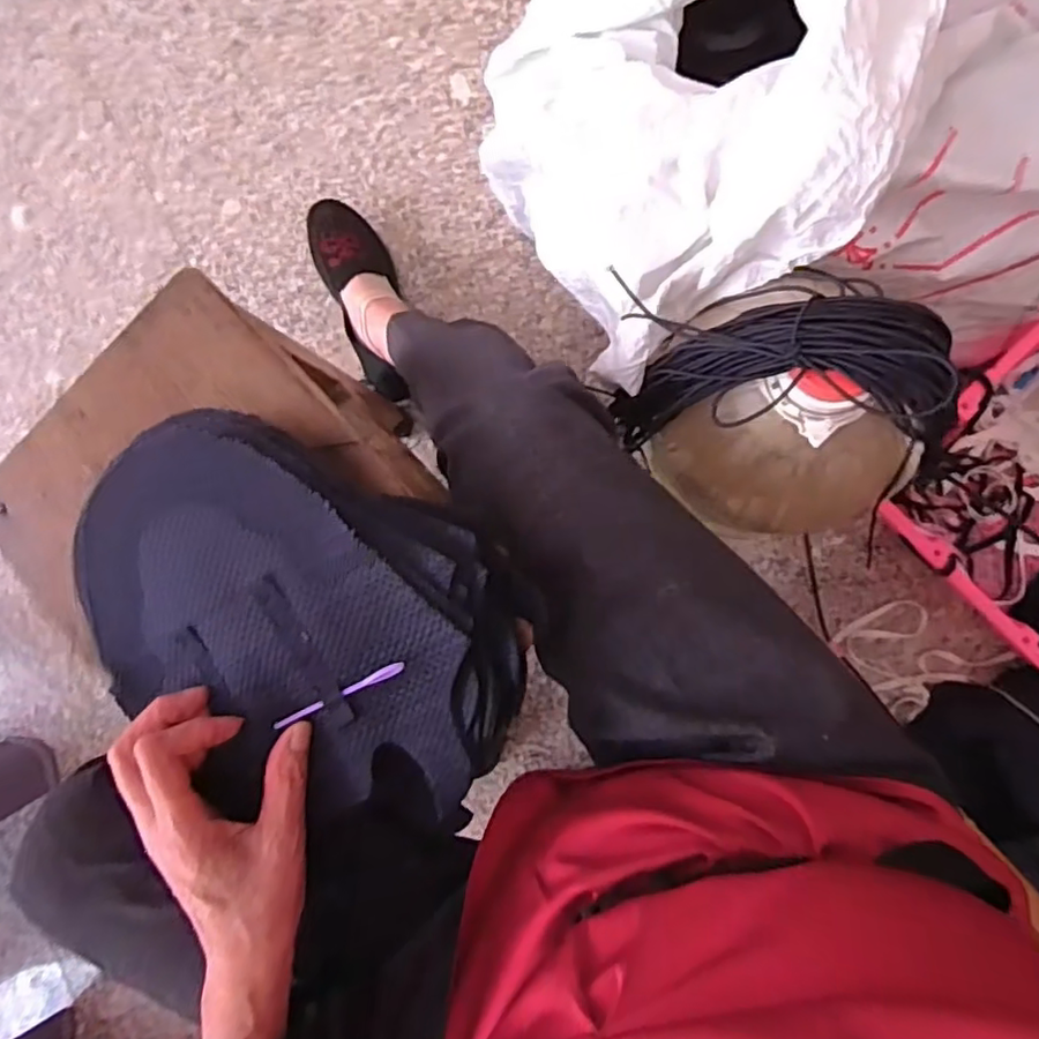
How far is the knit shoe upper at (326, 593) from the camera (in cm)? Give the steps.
Endpoints: (81, 608), (514, 608)
Actual size ≈ 23.9 cm
Apparent size = 514 − 81 = 433 px
Focal length ≈ 700 px
Depth = focal length × actual size / apparent size = 700 × 23.9 / 433 = 38.6 cm
